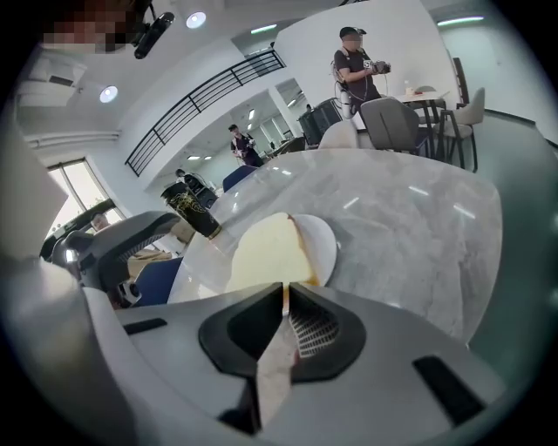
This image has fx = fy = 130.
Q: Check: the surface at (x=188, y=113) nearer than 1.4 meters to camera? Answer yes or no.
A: no
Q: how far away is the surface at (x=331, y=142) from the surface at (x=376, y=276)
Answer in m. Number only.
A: 0.6
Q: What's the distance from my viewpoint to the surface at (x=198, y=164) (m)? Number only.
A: 4.3
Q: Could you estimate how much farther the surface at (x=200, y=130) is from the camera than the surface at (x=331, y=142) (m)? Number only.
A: 2.4
